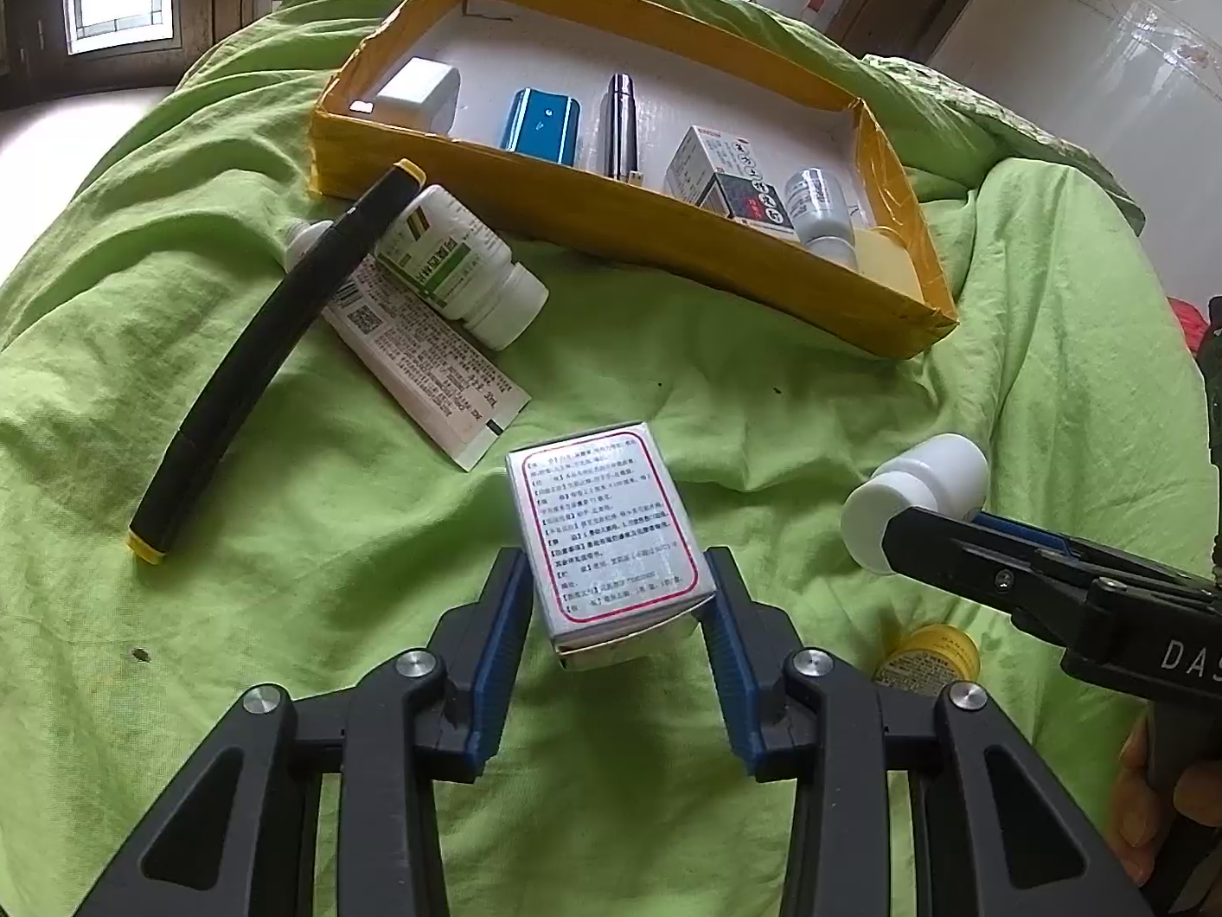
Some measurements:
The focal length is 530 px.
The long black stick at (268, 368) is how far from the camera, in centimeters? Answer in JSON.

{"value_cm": 12.5}

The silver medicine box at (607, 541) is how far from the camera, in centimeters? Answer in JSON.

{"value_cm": 10.4}

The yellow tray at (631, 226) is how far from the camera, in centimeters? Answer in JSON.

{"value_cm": 19.5}

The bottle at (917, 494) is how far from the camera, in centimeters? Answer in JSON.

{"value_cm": 13.7}

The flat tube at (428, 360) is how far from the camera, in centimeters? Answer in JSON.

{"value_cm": 15.9}

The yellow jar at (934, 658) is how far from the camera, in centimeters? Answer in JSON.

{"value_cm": 14.8}

